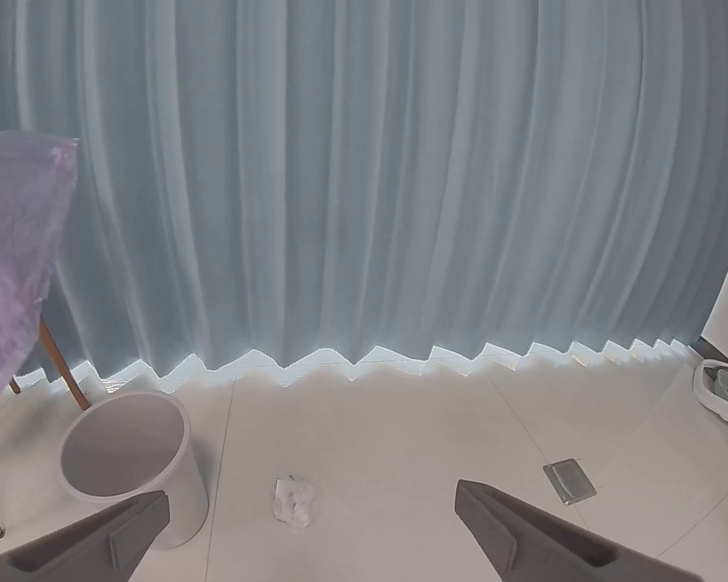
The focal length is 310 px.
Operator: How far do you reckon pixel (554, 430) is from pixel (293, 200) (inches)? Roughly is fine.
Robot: Roughly 34 in.
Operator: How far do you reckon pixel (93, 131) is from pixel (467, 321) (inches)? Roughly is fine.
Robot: Roughly 42 in.
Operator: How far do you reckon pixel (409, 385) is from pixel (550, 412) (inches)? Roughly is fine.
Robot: Roughly 16 in.
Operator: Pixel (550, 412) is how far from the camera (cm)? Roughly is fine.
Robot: Around 77 cm.
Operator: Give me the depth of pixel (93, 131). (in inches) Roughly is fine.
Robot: 19 in from the camera.
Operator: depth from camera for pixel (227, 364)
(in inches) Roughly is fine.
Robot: Looks like 33 in.
